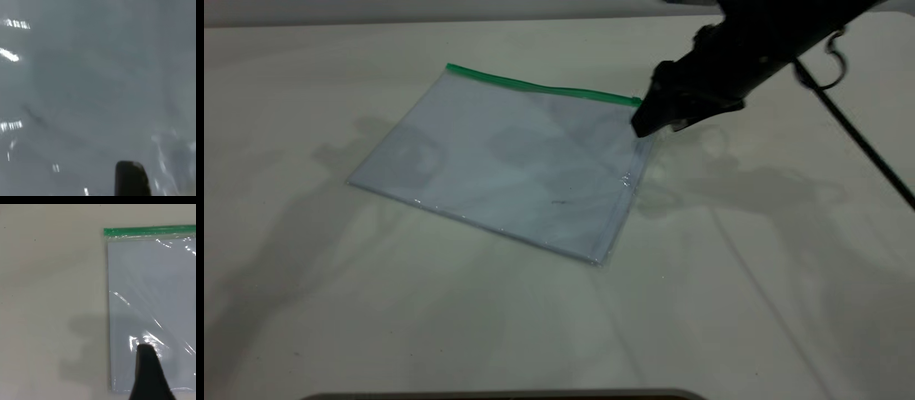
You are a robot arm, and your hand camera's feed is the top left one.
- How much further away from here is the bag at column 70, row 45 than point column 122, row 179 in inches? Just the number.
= 4.3
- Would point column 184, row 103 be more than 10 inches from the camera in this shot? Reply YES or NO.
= NO
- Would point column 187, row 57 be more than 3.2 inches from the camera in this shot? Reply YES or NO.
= YES
